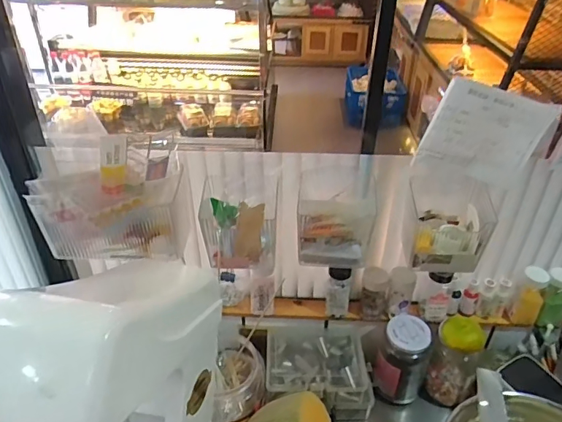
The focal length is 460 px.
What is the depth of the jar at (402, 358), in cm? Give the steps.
Opposite edges: (416, 316), (390, 403)
Physical size ≈ 16.0 cm
Apparent size = √((416 − 390)² + (403 − 316)²) = 91 px
Depth = focal length × physical size ÷ apparent size = 460 × 16.0 ÷ 91 = 80.9 cm
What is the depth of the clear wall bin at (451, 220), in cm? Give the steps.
Opposite edges: (450, 170), (450, 273)
Physical size ≈ 15.4 cm
Apparent size = 273 − 170 = 103 px
Depth = focal length × physical size ÷ apparent size = 460 × 15.4 ÷ 103 = 68.8 cm
